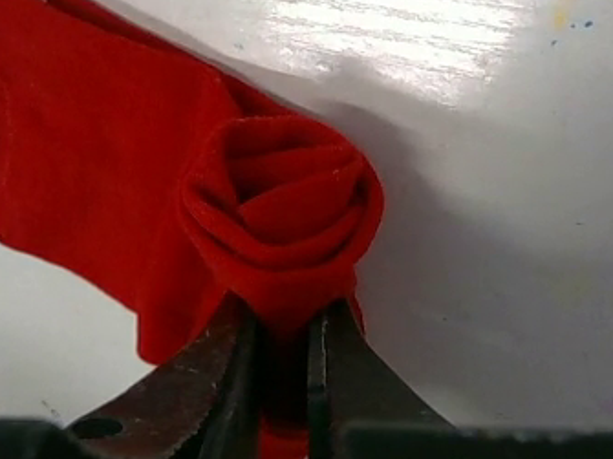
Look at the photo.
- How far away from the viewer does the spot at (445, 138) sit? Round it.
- 5 inches
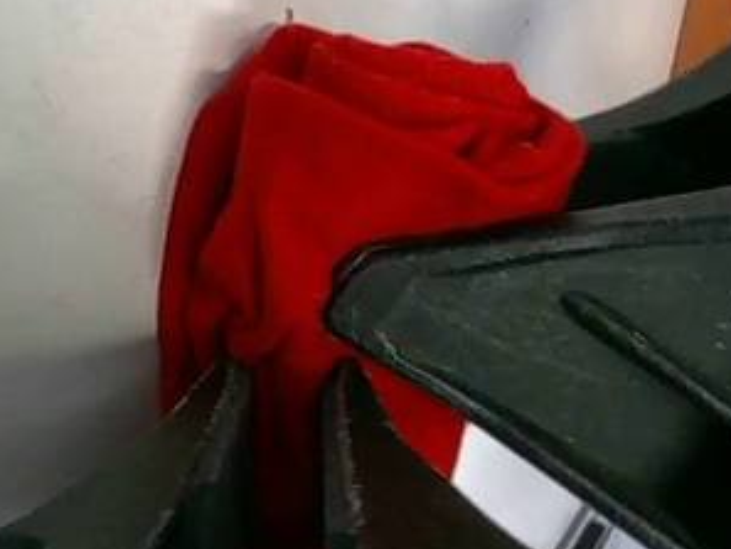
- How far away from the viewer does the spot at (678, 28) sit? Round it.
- 18 inches
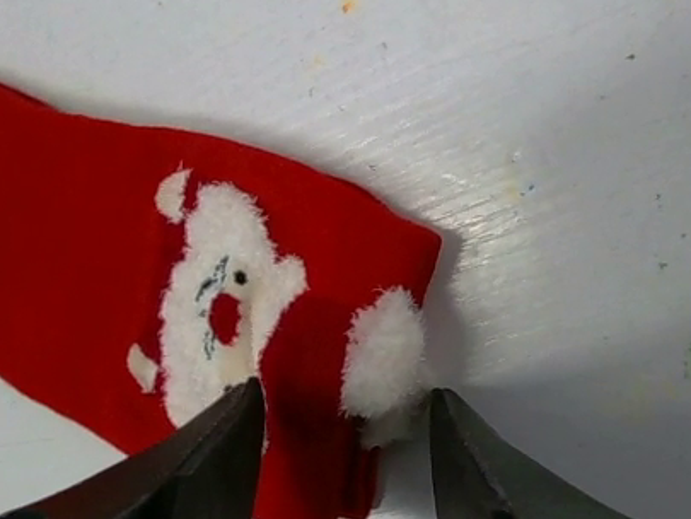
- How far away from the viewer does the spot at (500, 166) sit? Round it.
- 6 inches
